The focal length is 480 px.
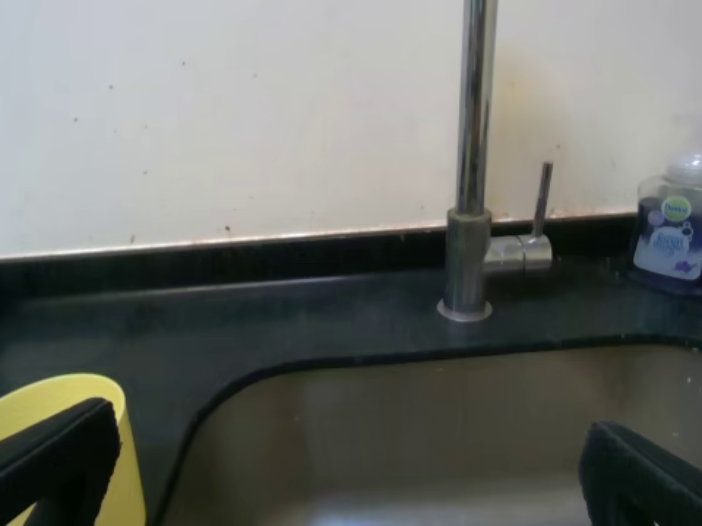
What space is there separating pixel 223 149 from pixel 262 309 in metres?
0.16

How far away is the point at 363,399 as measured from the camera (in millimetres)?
407

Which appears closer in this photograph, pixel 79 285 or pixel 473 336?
pixel 473 336

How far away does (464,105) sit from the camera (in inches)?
14.70

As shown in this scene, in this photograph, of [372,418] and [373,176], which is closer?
[372,418]

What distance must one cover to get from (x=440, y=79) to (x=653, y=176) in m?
0.26

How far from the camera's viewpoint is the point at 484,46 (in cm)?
35.6

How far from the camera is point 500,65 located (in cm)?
45.2

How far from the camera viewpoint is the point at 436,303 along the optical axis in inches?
18.16

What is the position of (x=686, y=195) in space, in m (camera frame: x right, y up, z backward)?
(0.301, 0.061, -0.429)

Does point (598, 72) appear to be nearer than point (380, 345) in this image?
No

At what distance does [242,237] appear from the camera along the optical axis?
1.630 ft

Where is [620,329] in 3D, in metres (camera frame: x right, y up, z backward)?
(0.234, -0.058, -0.414)

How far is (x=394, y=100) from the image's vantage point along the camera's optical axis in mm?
455

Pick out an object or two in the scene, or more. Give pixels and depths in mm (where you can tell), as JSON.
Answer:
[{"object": "faucet", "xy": [471, 162], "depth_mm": 384}, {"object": "yellow cup", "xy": [66, 392]}, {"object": "blue soap bottle", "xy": [683, 225], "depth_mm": 436}]

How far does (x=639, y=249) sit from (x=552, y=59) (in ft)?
0.68

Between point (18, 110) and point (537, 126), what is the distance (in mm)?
493

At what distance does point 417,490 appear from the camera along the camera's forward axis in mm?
447
